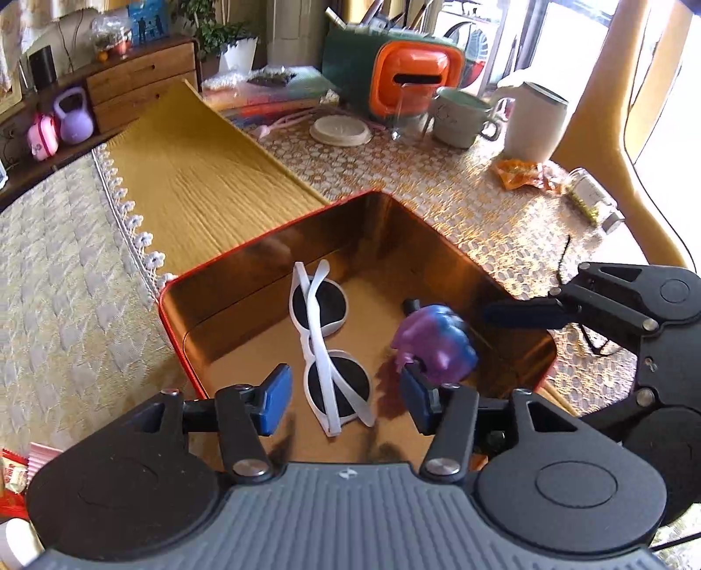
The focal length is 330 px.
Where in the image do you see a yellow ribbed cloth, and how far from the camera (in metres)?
(197, 176), 0.339 metres

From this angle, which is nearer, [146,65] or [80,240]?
[80,240]

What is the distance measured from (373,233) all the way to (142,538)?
25.8 centimetres

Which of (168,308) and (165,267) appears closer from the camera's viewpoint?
(168,308)

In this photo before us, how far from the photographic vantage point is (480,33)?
56.72 inches

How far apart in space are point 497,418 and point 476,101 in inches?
19.76

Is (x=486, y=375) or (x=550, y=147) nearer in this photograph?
(x=486, y=375)

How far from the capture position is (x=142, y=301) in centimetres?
23.3

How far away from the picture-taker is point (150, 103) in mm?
1084

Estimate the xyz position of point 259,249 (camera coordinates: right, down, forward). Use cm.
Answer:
(-5.7, -2.8, 20.8)

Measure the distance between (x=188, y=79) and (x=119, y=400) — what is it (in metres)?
1.501

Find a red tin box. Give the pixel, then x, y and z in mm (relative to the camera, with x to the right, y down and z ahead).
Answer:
(281,232), at (-43, -39, 211)

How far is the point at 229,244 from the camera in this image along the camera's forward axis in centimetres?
28.0

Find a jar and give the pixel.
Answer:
[591,200]

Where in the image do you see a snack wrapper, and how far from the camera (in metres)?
(521, 173), 0.391 metres

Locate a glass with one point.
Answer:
(407, 114)

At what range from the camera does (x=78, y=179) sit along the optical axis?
0.327 metres

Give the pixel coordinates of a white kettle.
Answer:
[534,123]

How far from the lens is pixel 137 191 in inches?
12.41

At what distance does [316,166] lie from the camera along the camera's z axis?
0.369 meters

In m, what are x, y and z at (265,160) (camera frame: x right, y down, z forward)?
(-0.096, -0.154, 0.353)

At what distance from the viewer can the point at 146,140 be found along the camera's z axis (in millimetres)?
377

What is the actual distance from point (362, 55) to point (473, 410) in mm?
462
